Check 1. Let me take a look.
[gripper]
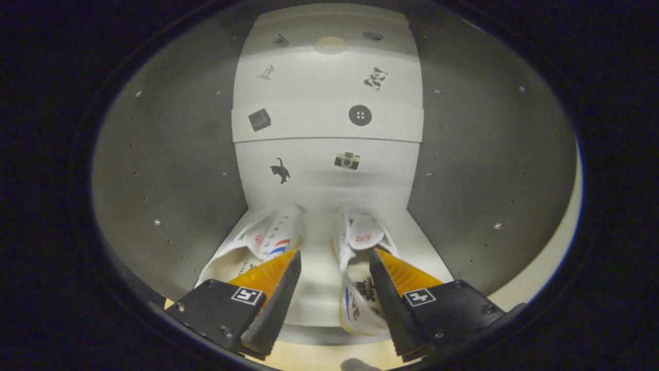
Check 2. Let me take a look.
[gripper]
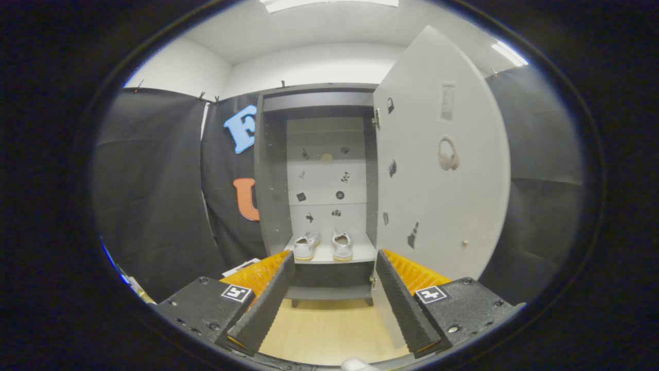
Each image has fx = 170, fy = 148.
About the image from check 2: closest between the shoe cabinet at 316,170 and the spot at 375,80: the shoe cabinet at 316,170
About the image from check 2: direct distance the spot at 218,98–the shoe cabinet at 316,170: 111.0 cm
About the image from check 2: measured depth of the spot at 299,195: 72.2 cm
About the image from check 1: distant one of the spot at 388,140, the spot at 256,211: the spot at 256,211
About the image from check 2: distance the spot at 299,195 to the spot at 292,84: 95.8 cm
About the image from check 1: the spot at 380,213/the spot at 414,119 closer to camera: the spot at 414,119
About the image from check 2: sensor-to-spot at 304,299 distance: 51.0 cm
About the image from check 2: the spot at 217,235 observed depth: 91.7 cm
